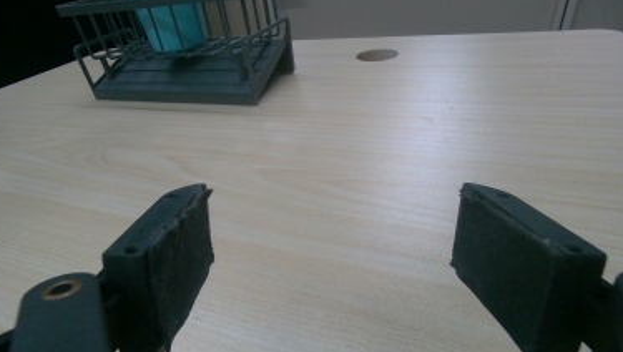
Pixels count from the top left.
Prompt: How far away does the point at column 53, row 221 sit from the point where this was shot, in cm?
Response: 23.2

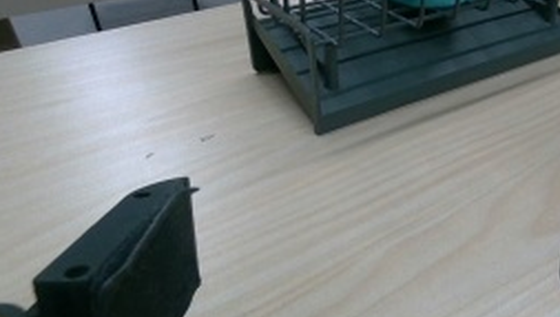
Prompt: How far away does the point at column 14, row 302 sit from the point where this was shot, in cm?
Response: 20.2

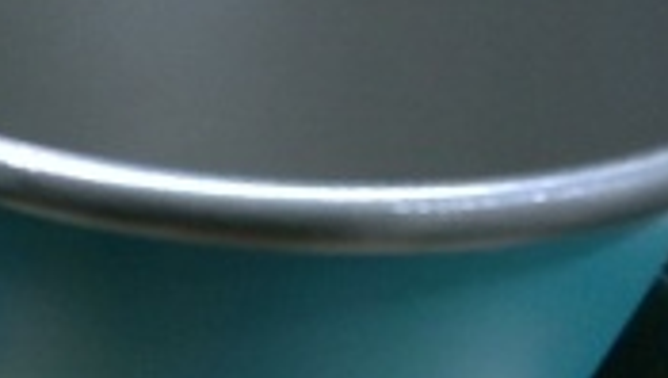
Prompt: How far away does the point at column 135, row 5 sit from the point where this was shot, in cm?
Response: 10.5

